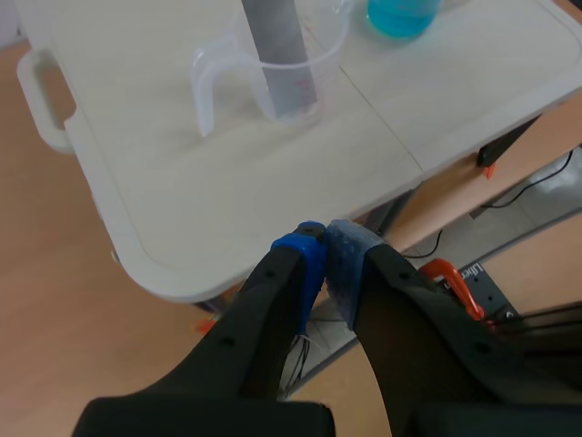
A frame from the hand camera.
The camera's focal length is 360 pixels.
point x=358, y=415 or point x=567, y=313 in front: Point x=567, y=313
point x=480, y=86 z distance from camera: 0.368 metres
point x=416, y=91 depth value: 0.364 metres
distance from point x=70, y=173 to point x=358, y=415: 0.567 metres
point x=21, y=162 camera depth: 0.582 metres
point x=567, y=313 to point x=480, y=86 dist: 0.232 metres
